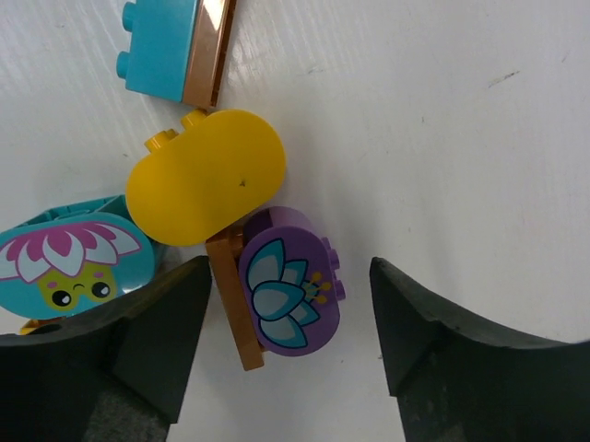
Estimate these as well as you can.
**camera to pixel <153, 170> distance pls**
About 12.9 centimeters.

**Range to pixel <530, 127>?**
About 18.2 centimeters.

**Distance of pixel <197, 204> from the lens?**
About 13.5 centimeters.

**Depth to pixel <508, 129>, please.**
About 18.0 centimeters.

